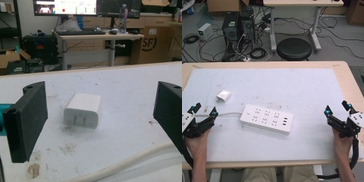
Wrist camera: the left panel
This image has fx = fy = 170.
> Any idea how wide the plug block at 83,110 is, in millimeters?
That'd be about 44 mm.
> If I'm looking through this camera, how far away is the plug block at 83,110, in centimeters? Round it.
It's about 22 cm away.
